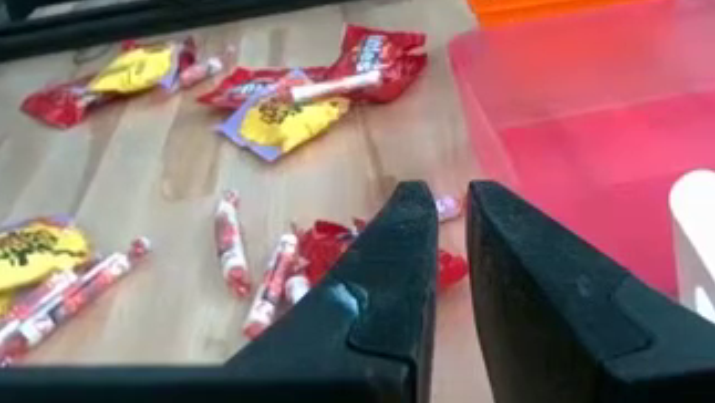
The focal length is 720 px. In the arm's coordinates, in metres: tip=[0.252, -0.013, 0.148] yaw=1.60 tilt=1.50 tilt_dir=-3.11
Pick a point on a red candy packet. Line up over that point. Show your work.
Red candy packet: at (372, 47)
Spot straight below the gripper: below the picture
Gap right in the picture: about -0.047 m
Gap up in the picture: about 0.416 m
Picture right, in the arm's axes = (cos(yaw), sin(yaw)) = (cos(1.60), sin(1.60)) = (-0.029, 1.000)
Picture up, in the arm's axes = (-sin(yaw), cos(yaw)) = (-1.000, -0.029)
Move = gap right * picture right + gap up * picture up = -0.047 * (-0.029, 1.000) + 0.416 * (-1.000, -0.029) = (-0.415, -0.059) m
Goal = tip + move = (0.252, -0.013) + (-0.415, -0.059) = (-0.163, -0.072) m
Distance to move = sqrt((-0.415)^2 + (-0.059)^2) = 0.419 m
Lined up before moving (within 0.02 m)? 0.419 >= 0.02, so no
